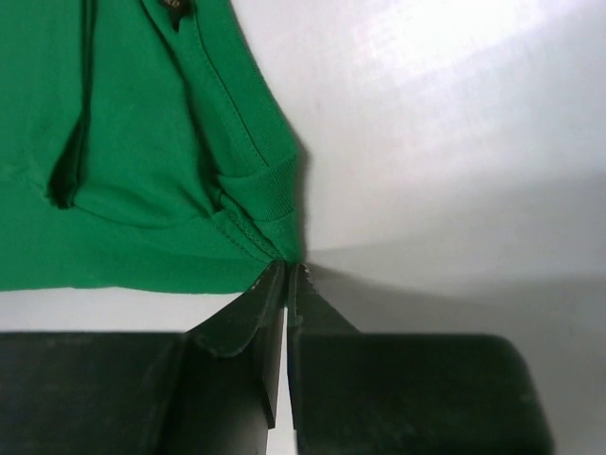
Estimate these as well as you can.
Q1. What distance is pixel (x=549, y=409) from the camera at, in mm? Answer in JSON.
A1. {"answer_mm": 112}

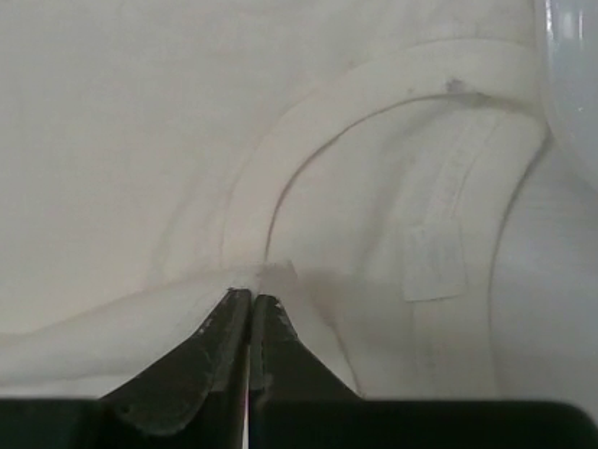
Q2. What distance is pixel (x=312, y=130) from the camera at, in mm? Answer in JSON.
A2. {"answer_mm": 244}

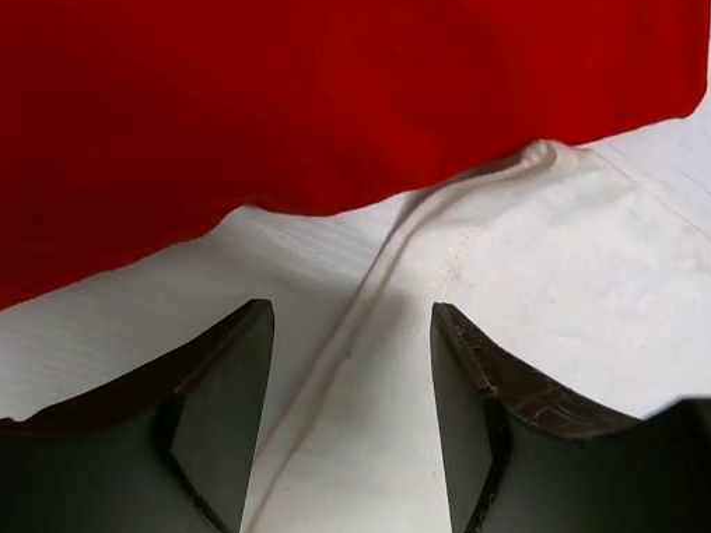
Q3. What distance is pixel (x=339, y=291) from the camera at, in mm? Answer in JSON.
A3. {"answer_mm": 163}

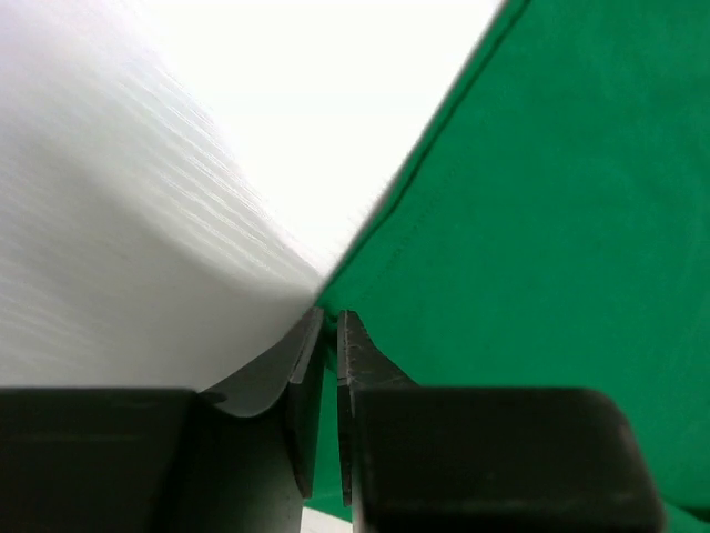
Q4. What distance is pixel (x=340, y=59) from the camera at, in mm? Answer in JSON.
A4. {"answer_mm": 133}

